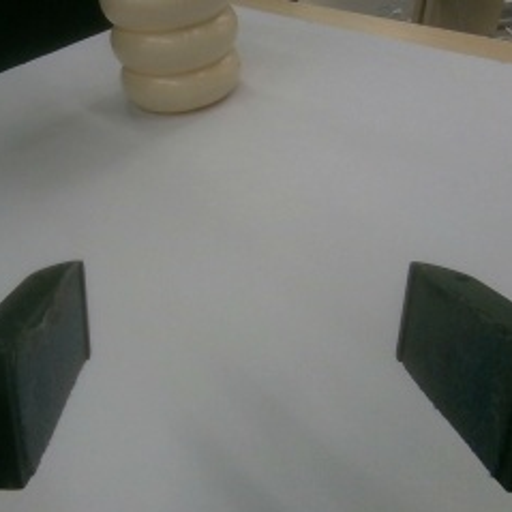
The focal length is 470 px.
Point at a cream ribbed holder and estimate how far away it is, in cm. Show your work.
Pixel: (172, 35)
Opposite edges: (116, 56), (236, 56)
Apparent span = 236 - 116 = 120 px
Physical span ≈ 9.5 cm
Distance from the camera = focal length * physical span / apparent span = 470 * 9.5 / 120 = 37.2 cm
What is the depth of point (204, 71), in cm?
36.2
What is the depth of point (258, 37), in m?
0.475
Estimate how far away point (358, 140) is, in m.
0.322
